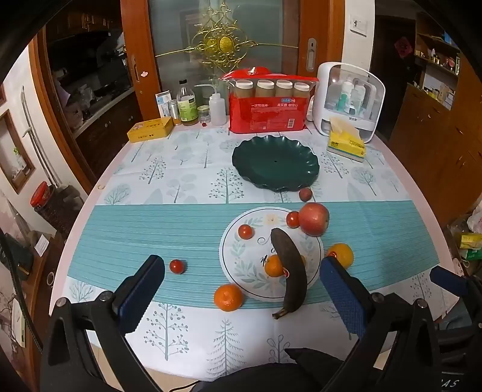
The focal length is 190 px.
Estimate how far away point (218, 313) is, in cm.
26.7
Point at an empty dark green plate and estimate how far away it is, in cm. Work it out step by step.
Location: (276, 164)
Edges: (232, 152), (319, 174)
Span in pixels = sqrt((319 - 232)^2 + (174 - 152)^2) = 90 px
Real span ≈ 24.2 cm
Depth = focal length * real span / span in pixels = 190 * 24.2 / 90 = 51.1 cm
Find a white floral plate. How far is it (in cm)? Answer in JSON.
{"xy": [241, 262], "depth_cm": 32.7}
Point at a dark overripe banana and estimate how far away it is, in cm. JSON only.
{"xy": [291, 268], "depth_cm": 26.2}
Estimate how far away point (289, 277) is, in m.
0.261
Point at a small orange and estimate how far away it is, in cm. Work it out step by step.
Location: (273, 266)
Edges: (268, 256), (277, 277)
Span in pixels = sqrt((277 - 268)^2 + (277 - 256)^2) = 23 px
Real span ≈ 3.8 cm
Depth = focal length * real span / span in pixels = 190 * 3.8 / 23 = 31.4 cm
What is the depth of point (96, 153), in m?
1.138
